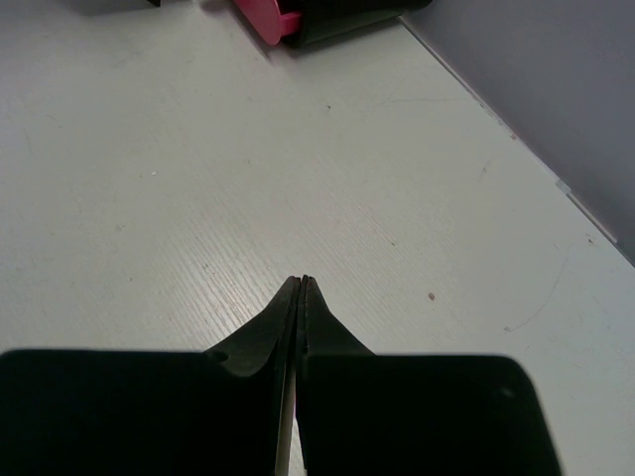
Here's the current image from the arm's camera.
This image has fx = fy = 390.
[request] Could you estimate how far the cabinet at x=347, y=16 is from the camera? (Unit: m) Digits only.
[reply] 0.387
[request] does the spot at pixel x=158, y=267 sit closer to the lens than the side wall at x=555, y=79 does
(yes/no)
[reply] Yes.
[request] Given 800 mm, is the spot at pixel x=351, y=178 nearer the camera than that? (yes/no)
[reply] Yes.
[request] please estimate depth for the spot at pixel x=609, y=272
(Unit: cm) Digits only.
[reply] 39.6
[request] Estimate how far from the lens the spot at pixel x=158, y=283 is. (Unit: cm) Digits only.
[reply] 28.1
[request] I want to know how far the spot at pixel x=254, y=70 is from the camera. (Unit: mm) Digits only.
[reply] 383
